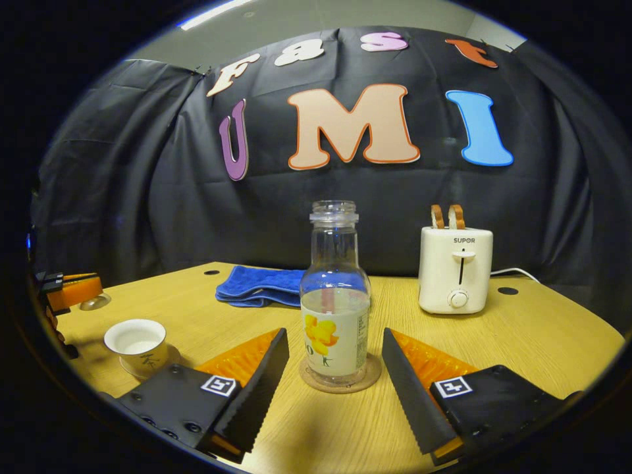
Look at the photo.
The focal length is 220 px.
How far back from the lens is point column 289, row 174? In inches, please. Answer: 22.8 inches
Which sits further from the lens, the white toaster at column 454, row 270 or the round coaster at column 334, row 384? Answer: The white toaster
Tell me if point column 380, row 170 is nearer to the camera than 10 inches. (Y/N) Answer: N
At what distance from the camera does point column 384, row 305 appear? In inches, please. Answer: 13.9 inches
is the camera less than 50 inches away from point column 207, row 134
(Y/N) Answer: Y
